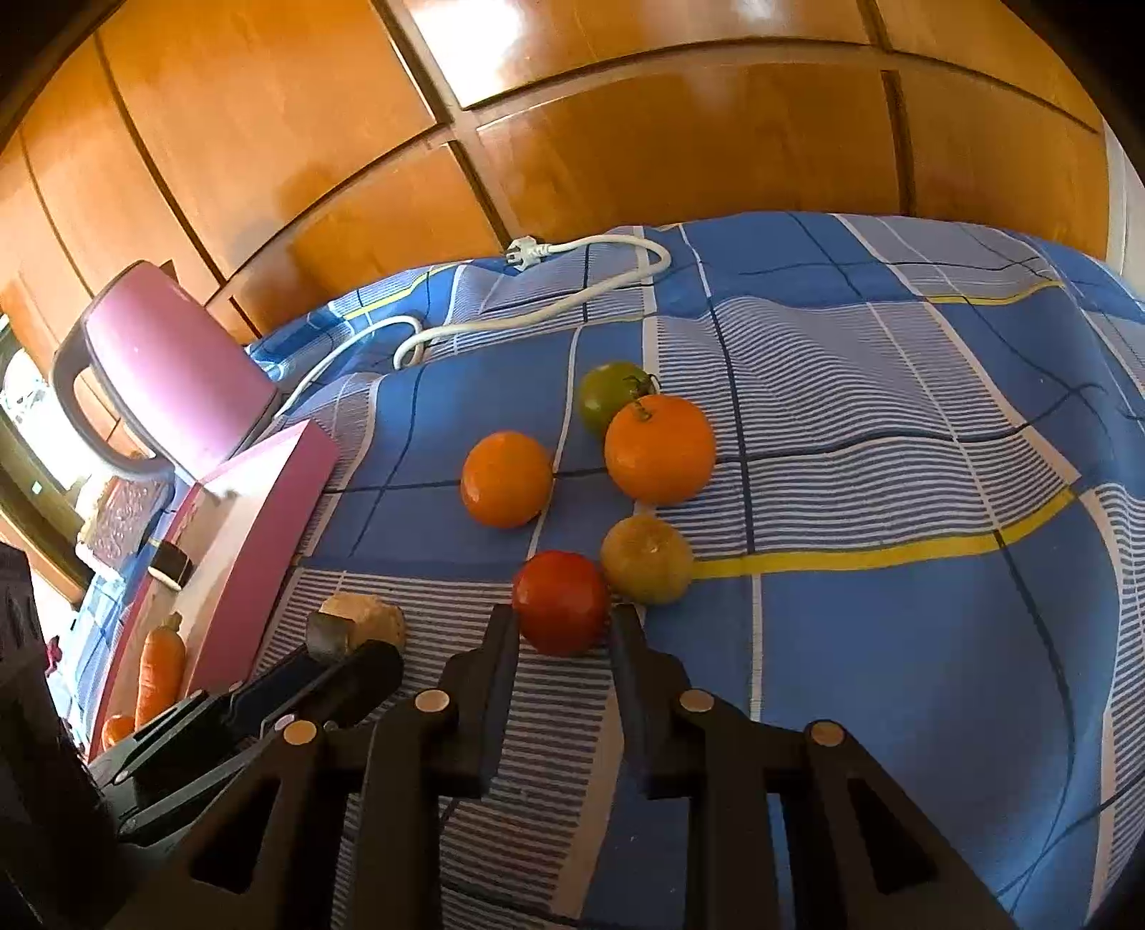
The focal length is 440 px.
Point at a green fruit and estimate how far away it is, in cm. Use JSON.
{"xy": [610, 385], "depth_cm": 16.8}
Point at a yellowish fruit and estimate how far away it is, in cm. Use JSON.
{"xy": [645, 556], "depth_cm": 12.0}
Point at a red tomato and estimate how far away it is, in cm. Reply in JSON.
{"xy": [558, 589], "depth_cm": 11.8}
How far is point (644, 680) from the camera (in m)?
0.087
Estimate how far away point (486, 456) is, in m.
0.161
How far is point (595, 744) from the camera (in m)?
0.108
